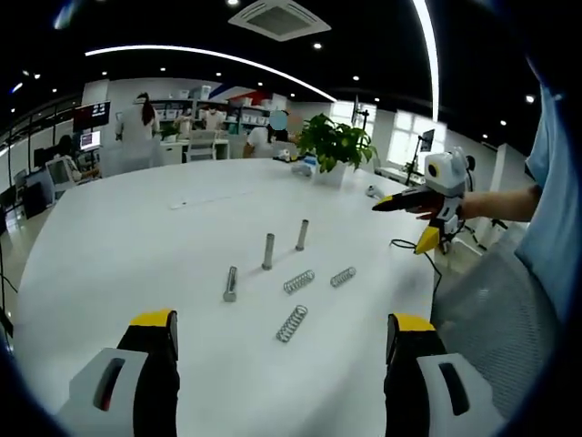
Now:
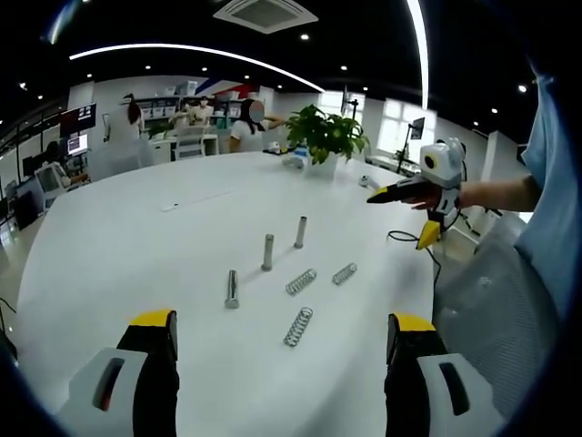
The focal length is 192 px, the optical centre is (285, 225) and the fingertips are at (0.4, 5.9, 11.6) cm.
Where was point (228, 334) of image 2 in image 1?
[224, 326]
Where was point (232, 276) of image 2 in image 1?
[232, 272]
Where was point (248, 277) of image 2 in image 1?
[248, 274]
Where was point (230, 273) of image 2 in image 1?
[231, 269]
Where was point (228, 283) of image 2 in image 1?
[228, 278]
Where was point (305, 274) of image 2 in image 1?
[303, 274]
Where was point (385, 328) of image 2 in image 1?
[384, 328]
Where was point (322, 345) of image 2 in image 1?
[314, 343]
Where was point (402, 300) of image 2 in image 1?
[399, 305]
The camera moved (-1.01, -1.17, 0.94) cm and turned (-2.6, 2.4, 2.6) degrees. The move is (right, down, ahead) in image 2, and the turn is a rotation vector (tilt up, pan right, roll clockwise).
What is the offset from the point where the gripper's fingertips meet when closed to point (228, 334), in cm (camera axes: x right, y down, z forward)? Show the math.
In image 1: (224, 326)
Lens distortion: too large to triangulate
Estimated depth ≈ 17.9 cm
Right of the camera ≈ -6.2 cm
Down from the camera ≈ 11.9 cm
Offset = (right, down, depth) − fingertips = (-6.2, 11.9, 17.9) − (0.4, 5.9, 11.6) = (-6.6, 6.0, 6.3) cm
If I closed now, would that point be between the fingertips? no
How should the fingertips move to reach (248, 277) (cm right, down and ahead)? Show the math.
In image 1: (248, 274)
Lens distortion: small
Corrected for the turn = (248, 274) rotated by (2.6, -2.4, -2.6) degrees = (242, 267)
Disparity in y = 267 − 277 = -10 px
Pixels from centre = 267 − 225 = 42 px
Depth = (focal length × move down − pixels from centre × move ahead) ÷ disparity = (192 × (-1.17) − 42 × 0.94) ÷ (-10) = (-224.64 − 39.48) ÷ (-10) = -264.12 ÷ (-10) = 26.4 cm
Right of the camera ≈ -5.2 cm
Down from the camera ≈ 7.4 cm
Offset = (right, down, depth) − fingertips = (-5.2, 7.4, 26.4) − (0.4, 5.9, 11.6) = (-5.6, 1.5, 14.8) cm
If I closed now, would that point be between the fingertips? no
